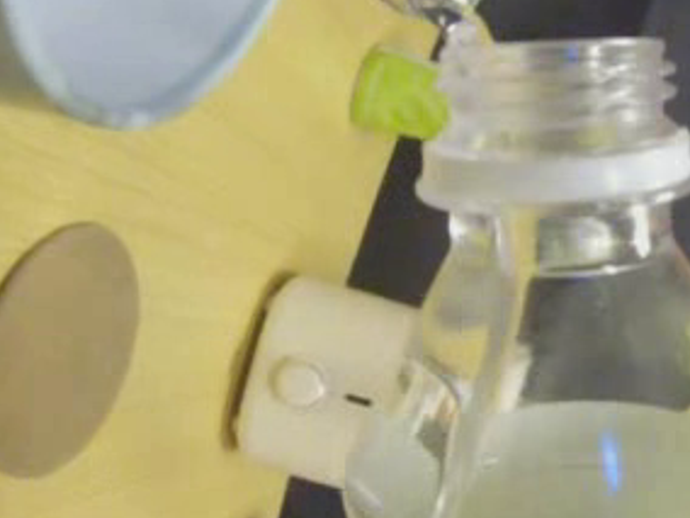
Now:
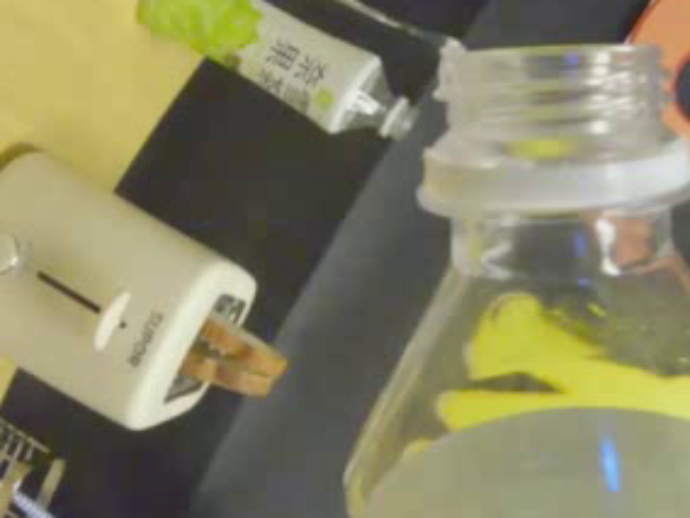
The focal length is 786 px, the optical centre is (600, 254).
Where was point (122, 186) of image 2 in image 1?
[351, 277]
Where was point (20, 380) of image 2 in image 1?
[298, 489]
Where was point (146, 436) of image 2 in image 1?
hidden
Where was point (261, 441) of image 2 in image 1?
hidden
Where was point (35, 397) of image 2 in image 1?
[322, 498]
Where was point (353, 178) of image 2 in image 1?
hidden
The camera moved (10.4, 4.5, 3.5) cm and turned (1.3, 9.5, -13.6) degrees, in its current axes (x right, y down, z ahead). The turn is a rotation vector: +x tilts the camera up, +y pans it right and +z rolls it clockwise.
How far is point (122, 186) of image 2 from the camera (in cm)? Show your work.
Match in image 1: (351, 277)
Lens distortion: too large to triangulate
Depth ~ 64.1 cm
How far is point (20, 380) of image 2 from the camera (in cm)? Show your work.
Match in image 1: (298, 489)
Lens distortion: too large to triangulate
Depth ~ 58.7 cm
